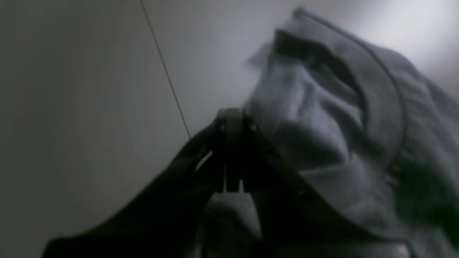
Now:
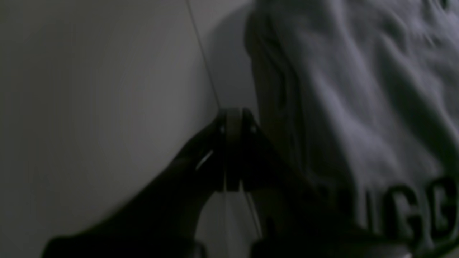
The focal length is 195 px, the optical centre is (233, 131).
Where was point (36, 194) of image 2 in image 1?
out of view
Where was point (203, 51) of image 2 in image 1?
[188, 129]
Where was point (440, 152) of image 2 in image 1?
[452, 223]
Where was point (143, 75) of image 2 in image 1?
[120, 162]
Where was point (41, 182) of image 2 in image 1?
out of view
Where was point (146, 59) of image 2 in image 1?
[123, 142]
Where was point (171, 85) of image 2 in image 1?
[153, 172]
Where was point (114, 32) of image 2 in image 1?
[85, 113]
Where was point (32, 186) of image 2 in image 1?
out of view
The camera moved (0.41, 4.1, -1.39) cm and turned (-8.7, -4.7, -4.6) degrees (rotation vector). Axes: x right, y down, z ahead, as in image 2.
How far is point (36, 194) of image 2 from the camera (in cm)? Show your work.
In image 1: out of view, so can't triangulate
Depth ≈ 15.1 cm
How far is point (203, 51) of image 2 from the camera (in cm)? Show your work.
In image 1: (188, 129)
Lens distortion: small
Without the rotation = (188, 129) rotated by (8.7, 4.7, 4.6) degrees = (206, 96)
Shift in y = 96 − 51 = 45 px
Pixels from centre = 96 − 131 = -35 px
Depth = (focal length × move down − pixels from centre × move ahead) ÷ shift = (195 × 4.1 − (-35) × (-1.39)) ÷ 45 = (799.5 − 48.65) ÷ 45 = 750.85 ÷ 45 = 16.7 cm
